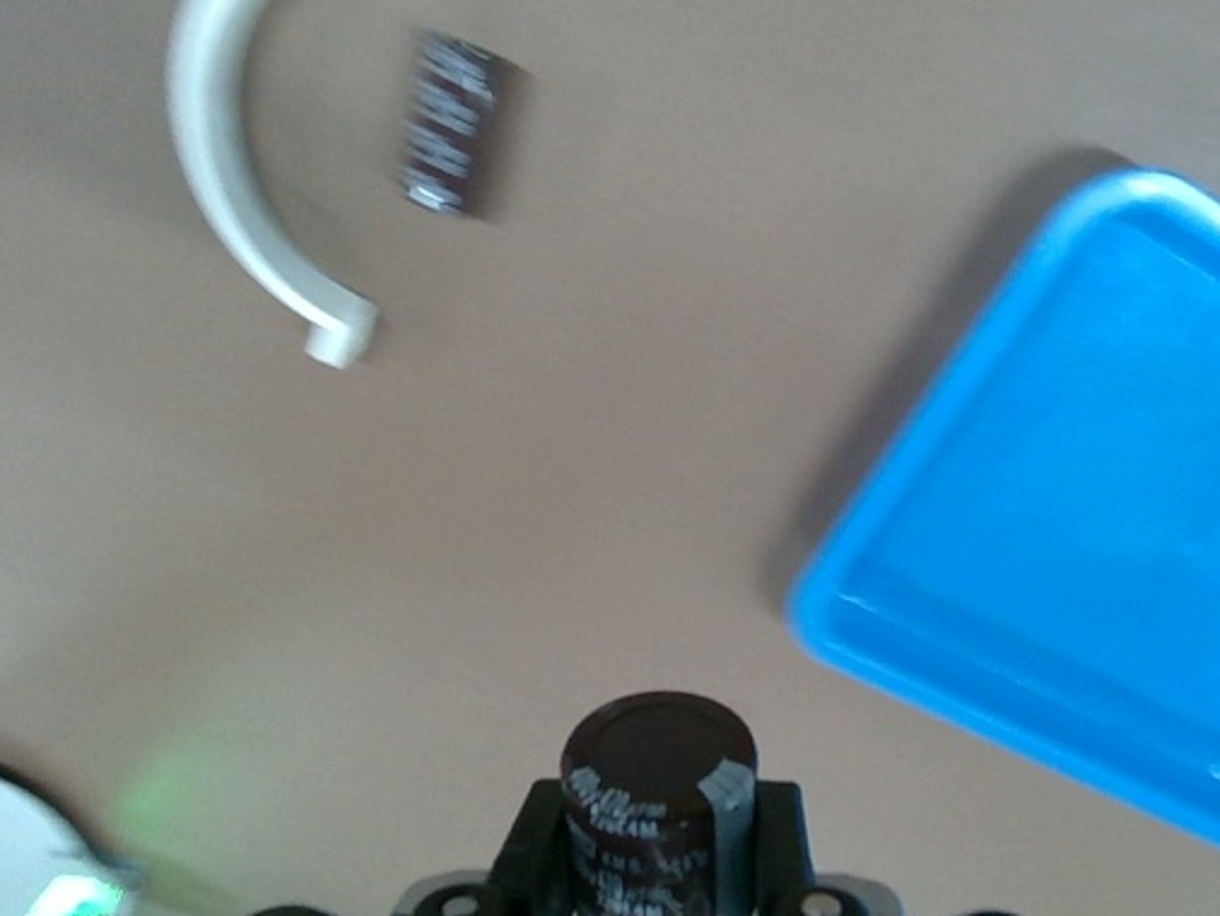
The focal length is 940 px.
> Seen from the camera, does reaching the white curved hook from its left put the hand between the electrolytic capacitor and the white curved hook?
no
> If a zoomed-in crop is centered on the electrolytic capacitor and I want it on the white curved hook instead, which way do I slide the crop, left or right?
left
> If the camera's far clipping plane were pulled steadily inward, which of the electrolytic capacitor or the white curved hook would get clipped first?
the white curved hook
